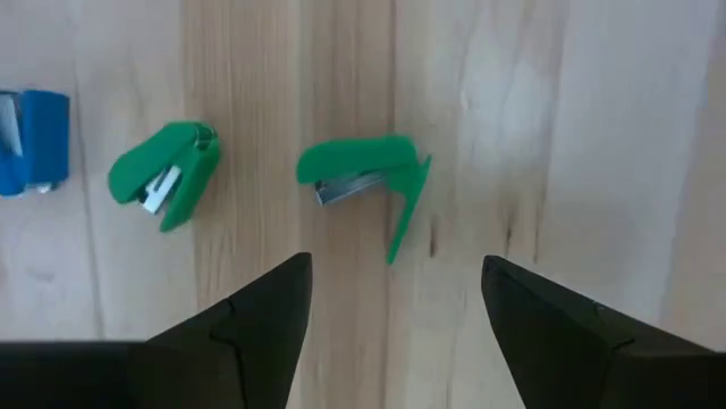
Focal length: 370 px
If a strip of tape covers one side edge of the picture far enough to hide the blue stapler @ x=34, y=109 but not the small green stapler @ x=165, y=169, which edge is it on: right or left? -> left
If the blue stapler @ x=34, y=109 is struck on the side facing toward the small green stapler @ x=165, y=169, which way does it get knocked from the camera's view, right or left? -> left
